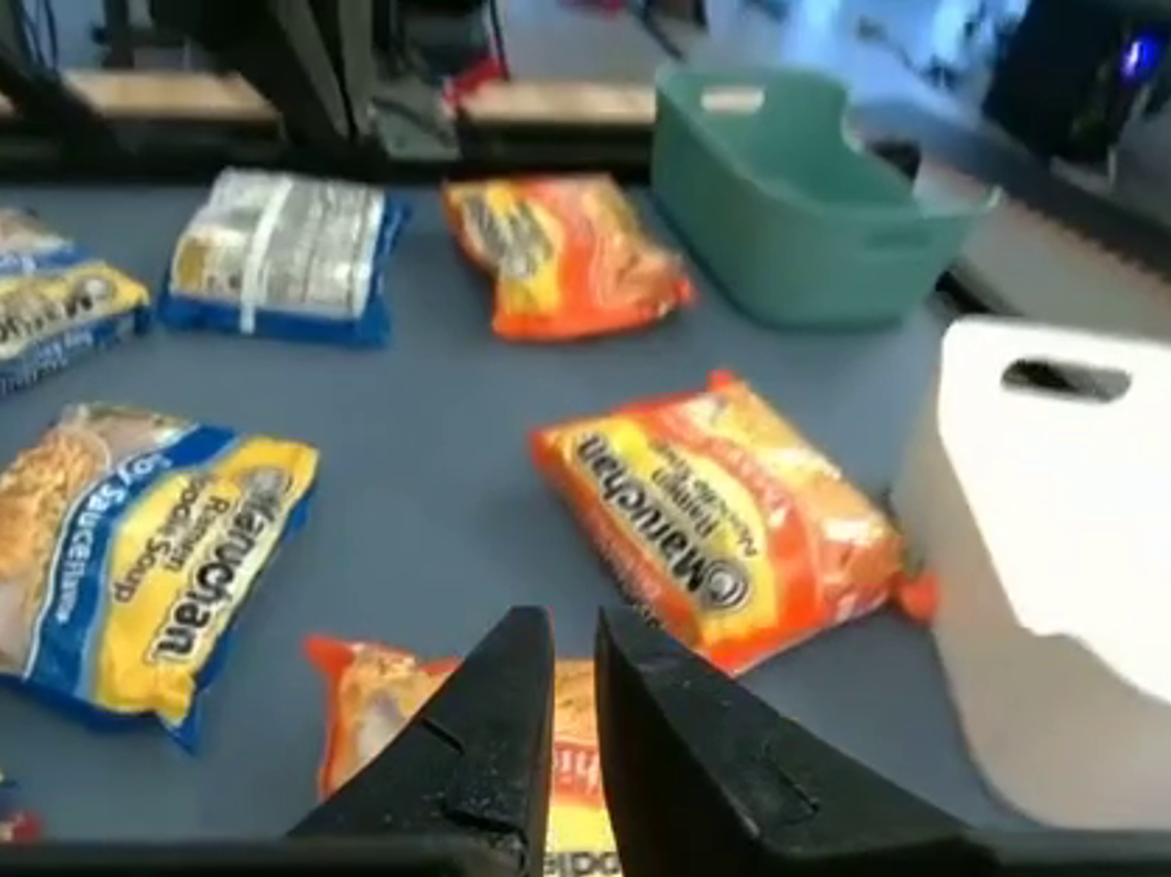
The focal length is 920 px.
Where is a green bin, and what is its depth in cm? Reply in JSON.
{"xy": [819, 236], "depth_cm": 46.6}
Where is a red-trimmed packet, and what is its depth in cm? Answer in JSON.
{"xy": [749, 547], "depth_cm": 33.4}
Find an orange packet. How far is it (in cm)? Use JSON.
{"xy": [550, 233], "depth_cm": 49.5}
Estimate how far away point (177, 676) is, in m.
0.279
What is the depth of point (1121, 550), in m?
0.370
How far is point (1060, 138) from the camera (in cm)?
313.5
